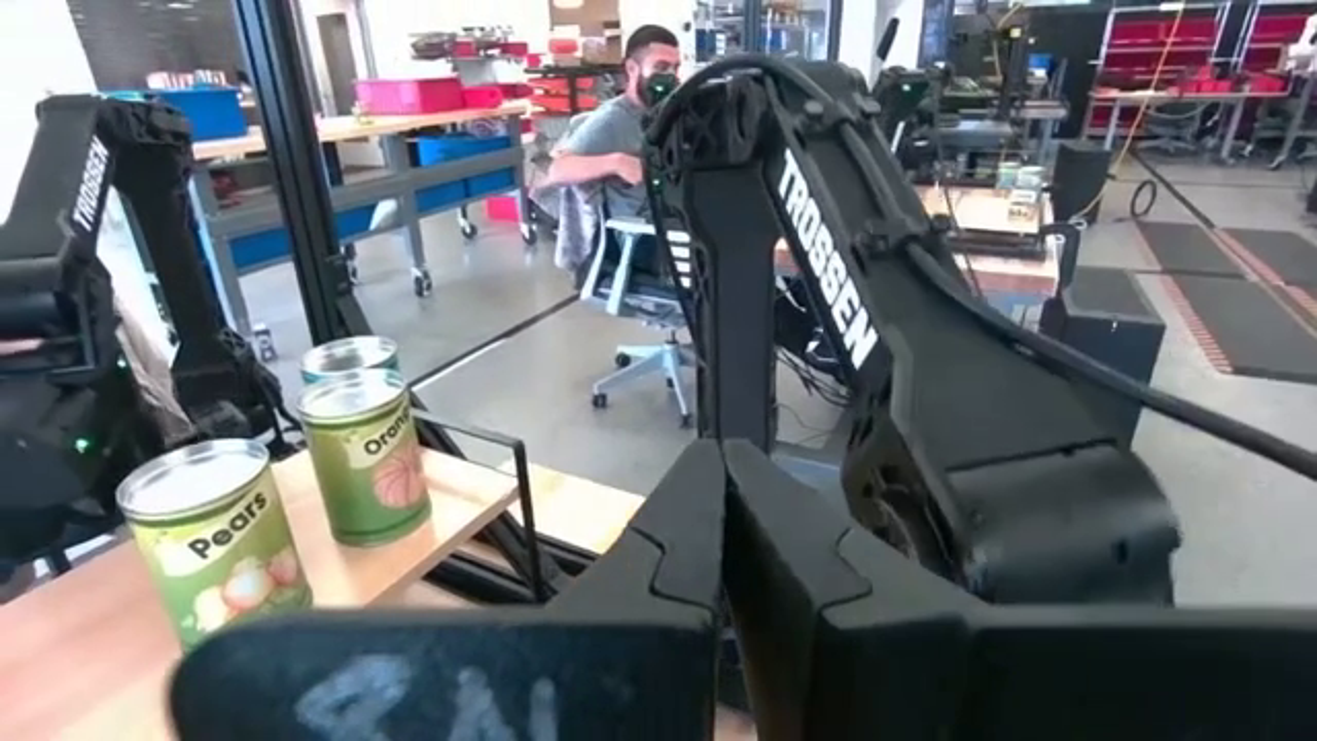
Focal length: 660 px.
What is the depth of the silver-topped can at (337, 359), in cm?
44.5
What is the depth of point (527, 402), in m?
2.793
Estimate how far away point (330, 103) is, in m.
4.546
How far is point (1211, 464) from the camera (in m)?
2.234
